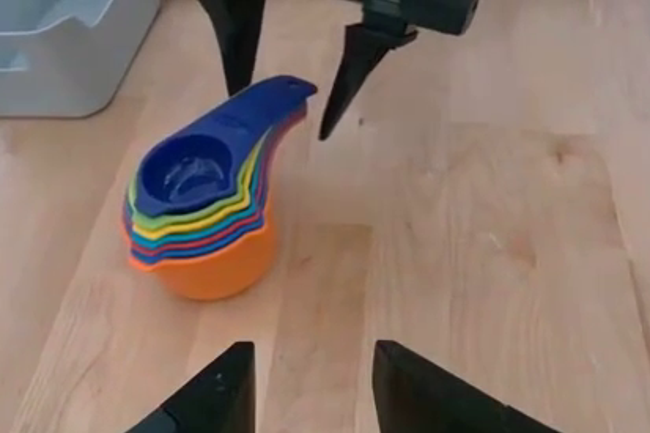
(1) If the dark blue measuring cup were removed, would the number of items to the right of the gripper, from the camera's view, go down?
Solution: no
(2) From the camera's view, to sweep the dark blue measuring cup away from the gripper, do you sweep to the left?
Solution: yes
